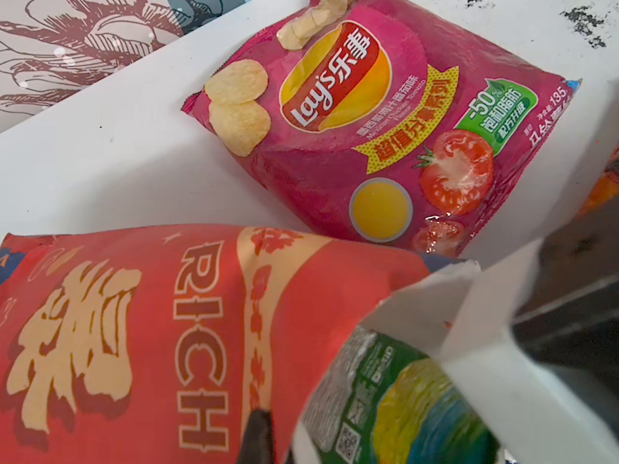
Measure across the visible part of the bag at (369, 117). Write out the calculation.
Physical size ≈ 24.4 cm
Edge pixels: (238, 50), (510, 190)
Size in the image = sqrt((510 - 238)^2 + (190 - 50)^2) = 306 px
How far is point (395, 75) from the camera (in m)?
0.32
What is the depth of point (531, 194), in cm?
31.6
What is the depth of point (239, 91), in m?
0.34
